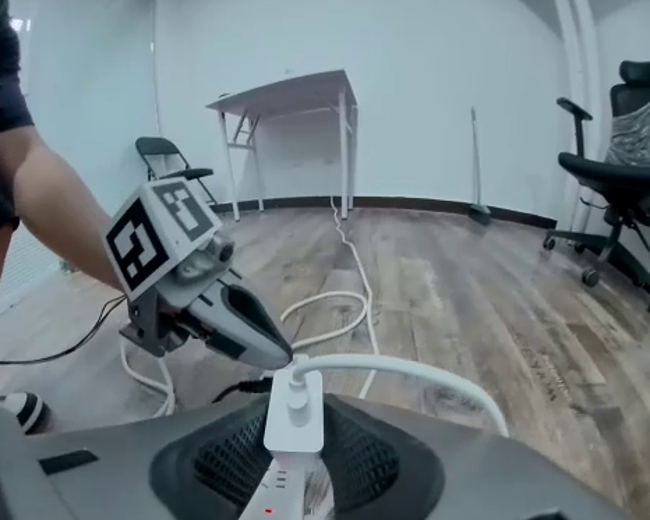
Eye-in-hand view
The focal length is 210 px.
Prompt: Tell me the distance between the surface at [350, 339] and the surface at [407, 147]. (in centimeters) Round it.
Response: Estimated: 155 cm.

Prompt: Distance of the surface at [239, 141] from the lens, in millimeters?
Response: It's roughly 1638 mm from the lens.

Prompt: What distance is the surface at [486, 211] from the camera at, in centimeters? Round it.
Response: I'd estimate 119 cm.

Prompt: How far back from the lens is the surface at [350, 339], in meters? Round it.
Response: The surface at [350, 339] sits about 0.34 m away.

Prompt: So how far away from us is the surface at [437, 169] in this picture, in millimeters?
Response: 1445 mm, roughly.

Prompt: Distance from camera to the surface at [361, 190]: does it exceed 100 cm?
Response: Yes

